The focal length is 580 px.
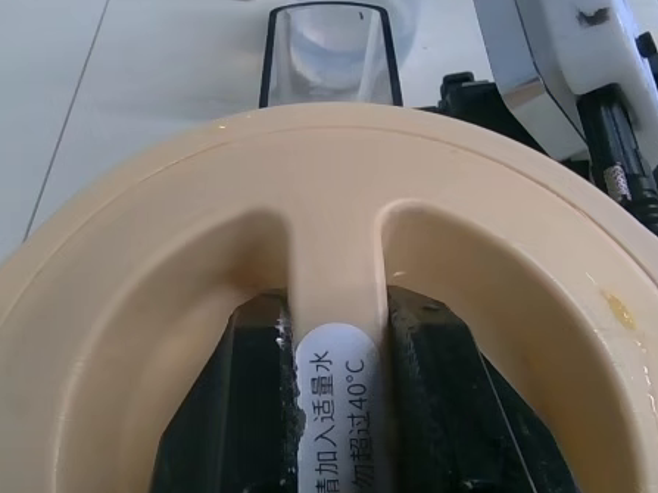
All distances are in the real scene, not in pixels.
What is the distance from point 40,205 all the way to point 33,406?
0.26 metres

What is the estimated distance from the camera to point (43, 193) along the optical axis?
1.030 feet

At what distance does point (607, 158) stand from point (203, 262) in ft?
0.30

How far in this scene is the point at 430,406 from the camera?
6.7cm

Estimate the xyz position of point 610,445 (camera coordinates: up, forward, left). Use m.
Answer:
(-0.029, 0.087, -0.041)

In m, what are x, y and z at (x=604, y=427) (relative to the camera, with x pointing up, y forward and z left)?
(-0.027, 0.089, -0.041)

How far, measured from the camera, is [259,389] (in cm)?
6.6

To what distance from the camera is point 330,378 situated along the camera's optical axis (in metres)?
0.08

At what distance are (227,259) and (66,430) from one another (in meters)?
0.04

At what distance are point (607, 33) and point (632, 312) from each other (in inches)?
2.46

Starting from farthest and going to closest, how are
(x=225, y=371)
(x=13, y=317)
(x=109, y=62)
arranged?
(x=109, y=62), (x=13, y=317), (x=225, y=371)

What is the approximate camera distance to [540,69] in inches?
5.35

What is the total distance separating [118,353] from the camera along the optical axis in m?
0.09

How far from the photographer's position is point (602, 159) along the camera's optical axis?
0.439ft

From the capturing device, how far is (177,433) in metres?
0.07

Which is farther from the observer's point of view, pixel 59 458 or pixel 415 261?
pixel 415 261

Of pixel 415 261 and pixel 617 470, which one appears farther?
pixel 415 261

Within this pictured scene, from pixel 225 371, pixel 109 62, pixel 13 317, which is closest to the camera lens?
pixel 225 371

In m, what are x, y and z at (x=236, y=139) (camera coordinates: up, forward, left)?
(0.020, 0.109, 0.018)

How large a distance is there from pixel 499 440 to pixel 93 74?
0.37 m

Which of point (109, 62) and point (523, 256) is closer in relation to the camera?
point (523, 256)

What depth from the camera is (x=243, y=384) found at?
0.07m

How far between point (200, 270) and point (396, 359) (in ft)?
0.13
